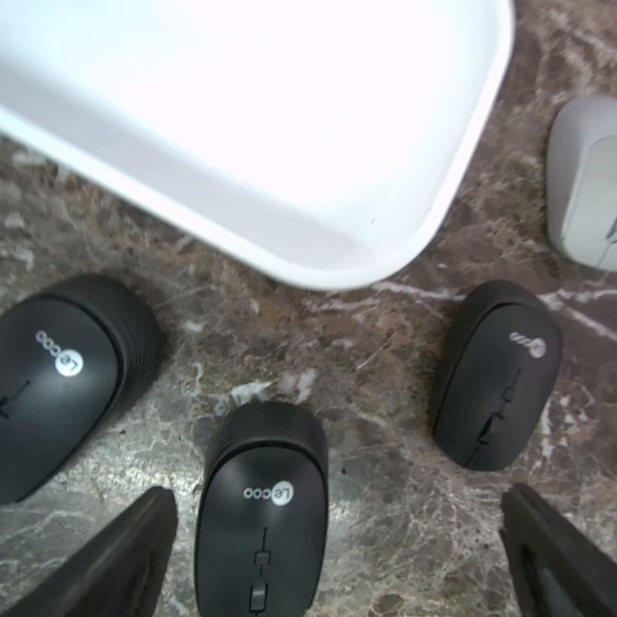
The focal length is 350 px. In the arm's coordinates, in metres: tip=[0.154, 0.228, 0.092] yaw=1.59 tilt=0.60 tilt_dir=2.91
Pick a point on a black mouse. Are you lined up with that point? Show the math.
Black mouse: at (264, 507)
Spot straight below the gripper: (312, 446)
Offset right in the picture ≈ -0.020 m
Offset up in the picture ≈ -0.022 m
Picture right, in the arm's axes = (cos(yaw), sin(yaw)) = (cos(1.59), sin(1.59)) = (-0.019, 1.000)
Picture up, in the arm's axes = (-sin(yaw), cos(yaw)) = (-1.000, -0.019)
Move = offset right × picture right + offset up × picture up = -0.020 × (-0.019, 1.000) + (-0.022) × (-1.000, -0.019) = (0.022, -0.020) m
Target = tip + move = (0.154, 0.228) + (0.022, -0.020) = (0.176, 0.208) m
Distance to move = √(0.022² + (-0.020)²) = 0.030 m
Lined up (within 0.02 m)? 0.030 ≥ 0.02, so no
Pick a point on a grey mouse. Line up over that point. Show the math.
Grey mouse: at (611, 181)
Spot straight below the gripper: (312, 446)
Offset right in the picture ≈ 0.162 m
Offset up in the picture ≈ 0.128 m
Picture right, in the arm's axes = (cos(yaw), sin(yaw)) = (cos(1.59), sin(1.59)) = (-0.019, 1.000)
Picture up, in the arm's axes = (-sin(yaw), cos(yaw)) = (-1.000, -0.019)
Move = offset right × picture right + offset up × picture up = 0.162 × (-0.019, 1.000) + 0.128 × (-1.000, -0.019) = (-0.131, 0.160) m
Target = tip + move = (0.154, 0.228) + (-0.131, 0.160) = (0.023, 0.388) m
Distance to move = √((-0.131)² + 0.160²) = 0.207 m
Lined up already (within 0.02 m)? 0.207 ≥ 0.02, so no
